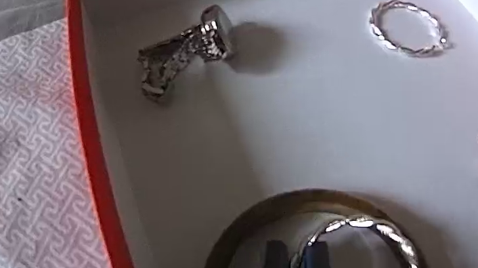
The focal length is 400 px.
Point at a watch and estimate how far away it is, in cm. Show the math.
Location: (185, 50)
Edges: (140, 79), (232, 24)
Size in pixels = sqrt((232 - 140)^2 + (79 - 24)^2) = 107 px
True size ≈ 4.4 cm
Depth = focal length * true size / size in pixels = 400 * 4.4 / 107 = 16.4 cm
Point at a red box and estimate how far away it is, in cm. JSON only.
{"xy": [93, 126], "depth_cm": 11.3}
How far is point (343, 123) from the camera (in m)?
0.16
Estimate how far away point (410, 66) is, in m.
0.18
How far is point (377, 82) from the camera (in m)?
0.17
